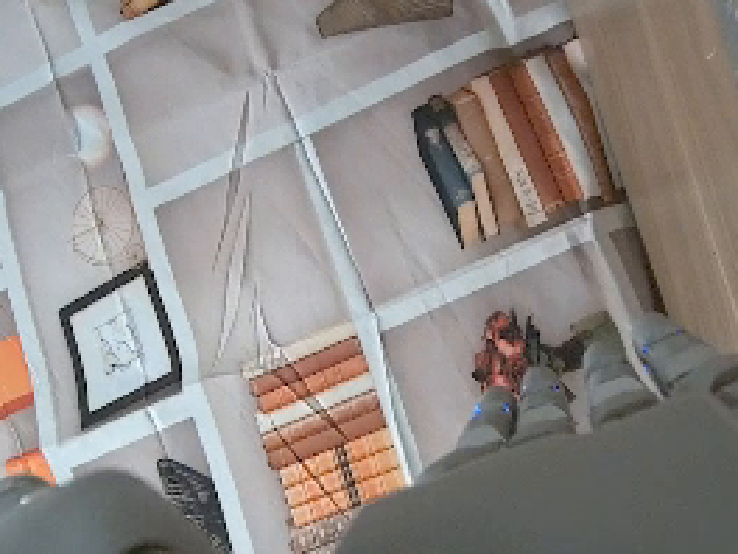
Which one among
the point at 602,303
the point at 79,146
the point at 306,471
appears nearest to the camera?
the point at 602,303

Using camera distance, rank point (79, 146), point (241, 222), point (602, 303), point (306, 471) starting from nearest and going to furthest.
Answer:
1. point (602, 303)
2. point (306, 471)
3. point (241, 222)
4. point (79, 146)

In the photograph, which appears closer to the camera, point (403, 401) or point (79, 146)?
point (403, 401)

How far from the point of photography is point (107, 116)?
61.1 centimetres

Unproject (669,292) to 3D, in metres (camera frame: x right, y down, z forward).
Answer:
(0.222, 0.010, 0.433)

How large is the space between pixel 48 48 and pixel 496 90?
434 mm

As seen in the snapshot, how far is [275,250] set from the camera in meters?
0.546

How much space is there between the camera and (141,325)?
1.878ft

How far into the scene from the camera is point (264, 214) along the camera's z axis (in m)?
0.554

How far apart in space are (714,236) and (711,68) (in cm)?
9.1

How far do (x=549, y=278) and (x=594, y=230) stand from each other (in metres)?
0.050

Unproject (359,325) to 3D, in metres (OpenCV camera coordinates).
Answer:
(-0.005, 0.037, 0.515)

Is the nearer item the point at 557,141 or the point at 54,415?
the point at 557,141

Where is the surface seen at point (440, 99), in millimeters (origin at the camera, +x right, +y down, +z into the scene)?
(63, -138, 523)

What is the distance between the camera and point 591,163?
48.9 centimetres

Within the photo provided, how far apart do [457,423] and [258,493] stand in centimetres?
17.3

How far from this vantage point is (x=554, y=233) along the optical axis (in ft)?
1.576

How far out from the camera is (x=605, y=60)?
1.456 ft

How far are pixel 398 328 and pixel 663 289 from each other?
21.0cm

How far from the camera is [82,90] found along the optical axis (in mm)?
622

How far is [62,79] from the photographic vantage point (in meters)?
0.630

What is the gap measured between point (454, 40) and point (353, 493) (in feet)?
1.170

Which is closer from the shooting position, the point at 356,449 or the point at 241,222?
the point at 356,449
